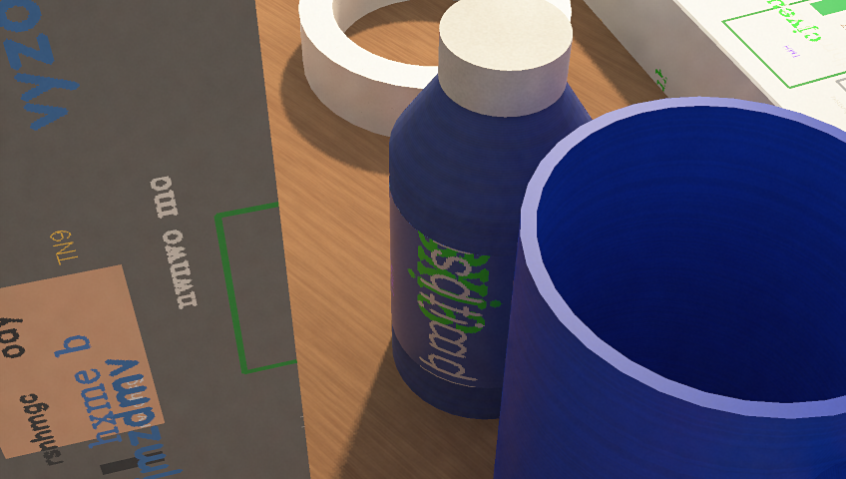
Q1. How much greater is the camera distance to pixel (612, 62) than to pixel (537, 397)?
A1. 8.4 in

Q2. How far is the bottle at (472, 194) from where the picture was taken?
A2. 10.2 in

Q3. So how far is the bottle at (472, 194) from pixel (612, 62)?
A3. 7.5 in

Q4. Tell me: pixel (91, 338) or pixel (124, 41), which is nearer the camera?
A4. pixel (124, 41)

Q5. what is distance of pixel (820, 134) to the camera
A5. 9.1 in

